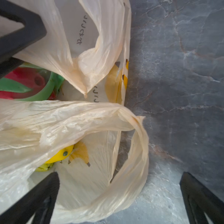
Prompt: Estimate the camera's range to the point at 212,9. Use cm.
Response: 11.6 centimetres

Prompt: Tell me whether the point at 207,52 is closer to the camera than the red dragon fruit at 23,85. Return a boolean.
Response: true

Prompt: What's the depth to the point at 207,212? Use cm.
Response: 6.6 centimetres

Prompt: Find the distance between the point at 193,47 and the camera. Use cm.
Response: 12.3 centimetres

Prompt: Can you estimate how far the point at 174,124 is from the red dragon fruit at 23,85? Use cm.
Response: 20.1 centimetres

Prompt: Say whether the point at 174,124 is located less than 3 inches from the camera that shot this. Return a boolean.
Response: false

